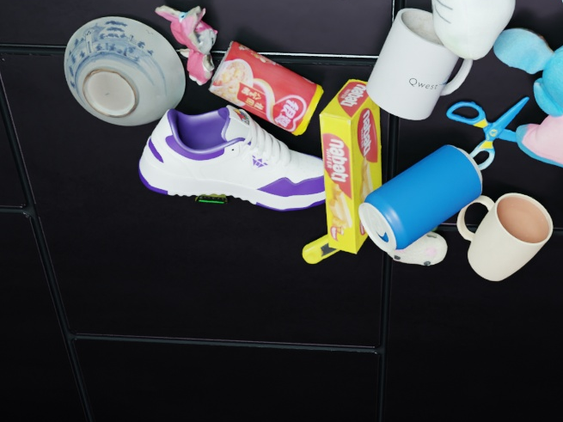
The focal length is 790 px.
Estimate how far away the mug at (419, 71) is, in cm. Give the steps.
Edges: (432, 13), (388, 113)
Physical size ≈ 12.6 cm
Size in the image = √((432 − 388)² + (113 − 13)²) = 109 px
Distance = focal length × physical size / size in the image = 790 × 12.6 / 109 = 91.3 cm
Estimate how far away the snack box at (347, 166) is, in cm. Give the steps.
Edges: (348, 79), (355, 253)
Physical size ≈ 21.5 cm
Size in the image = √((355 − 348)² + (253 − 79)²) = 174 px
Distance = focal length × physical size / size in the image = 790 × 21.5 / 174 = 97.6 cm
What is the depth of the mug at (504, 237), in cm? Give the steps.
Edges: (457, 229), (553, 229)
Physical size ≈ 12.7 cm
Size in the image = 553 − 457 = 96 px
Distance = focal length × physical size / size in the image = 790 × 12.7 / 96 = 104.5 cm
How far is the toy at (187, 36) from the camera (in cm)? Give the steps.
Edges: (162, 5), (203, 84)
Physical size ≈ 10.4 cm
Size in the image = √((203 − 162)² + (84 − 5)²) = 89 px
Distance = focal length × physical size / size in the image = 790 × 10.4 / 89 = 92.3 cm
